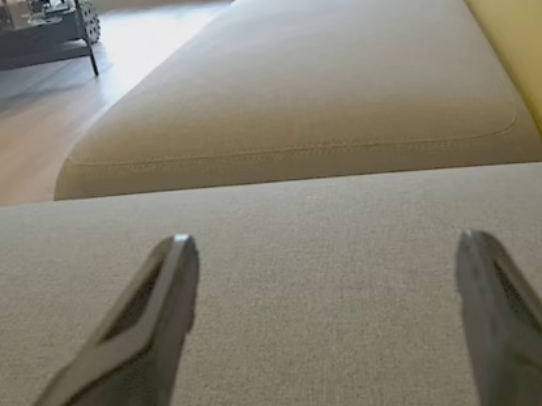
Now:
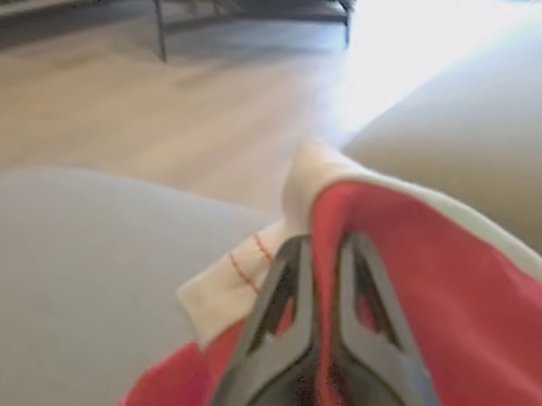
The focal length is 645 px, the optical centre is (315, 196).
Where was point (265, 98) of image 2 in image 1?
[23, 143]
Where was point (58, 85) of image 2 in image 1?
out of view
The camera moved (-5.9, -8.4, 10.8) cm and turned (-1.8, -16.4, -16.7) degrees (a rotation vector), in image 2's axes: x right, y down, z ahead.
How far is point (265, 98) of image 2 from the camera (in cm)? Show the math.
In image 1: (23, 143)
Lens distortion: small
With the camera's turn undone = (23, 143) rotated by (1.8, 16.4, 16.7) degrees = (249, 77)
Disparity in y = 77 − 98 = -21 px
Pixels from centre = 77 − 196 = -119 px
Depth = (focal length × move down − pixels from centre × move ahead) ÷ disparity = (645 × (-8.4) − (-119) × 10.8) ÷ (-21) = (-5418 − (-1285.2)) ÷ (-21) = -4132.8 ÷ (-21) = 196.8 cm
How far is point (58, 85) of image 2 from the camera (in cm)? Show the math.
In image 1: out of view, so can't triangulate
Estimated depth ≈ 203.8 cm
